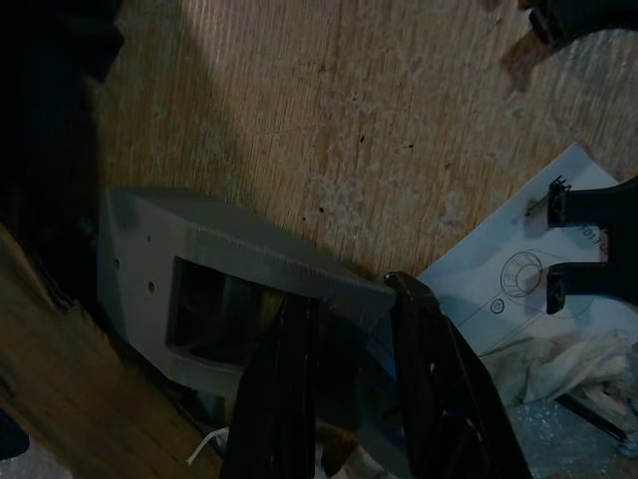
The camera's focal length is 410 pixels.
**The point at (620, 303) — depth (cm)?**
11.3cm

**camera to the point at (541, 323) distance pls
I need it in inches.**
4.8in

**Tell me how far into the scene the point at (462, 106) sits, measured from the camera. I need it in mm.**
122mm

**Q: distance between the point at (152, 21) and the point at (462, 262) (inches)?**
5.6in

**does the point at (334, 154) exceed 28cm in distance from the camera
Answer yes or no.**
No

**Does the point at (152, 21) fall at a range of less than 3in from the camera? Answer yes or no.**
No

